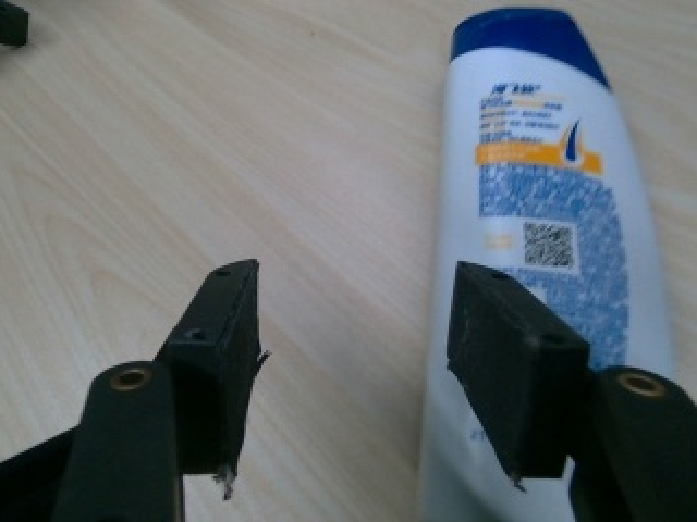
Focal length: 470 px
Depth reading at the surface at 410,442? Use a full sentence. From the lens, the surface at 410,442 is about 14 cm away.
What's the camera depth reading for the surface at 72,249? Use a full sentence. Along the camera's viewing axis, the surface at 72,249 is 19 cm out.
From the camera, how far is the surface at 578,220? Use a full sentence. Relative to the camera, the surface at 578,220 sits at a depth of 13 cm.
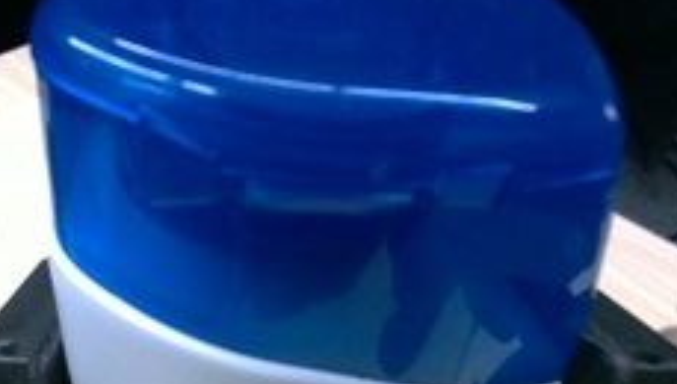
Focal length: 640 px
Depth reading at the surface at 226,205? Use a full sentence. From the lens, the surface at 226,205 is about 5 cm away.
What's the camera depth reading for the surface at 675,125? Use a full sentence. Along the camera's viewing axis, the surface at 675,125 is 138 cm out.
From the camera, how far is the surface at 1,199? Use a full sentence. Relative to the camera, the surface at 1,199 sits at a depth of 40 cm.
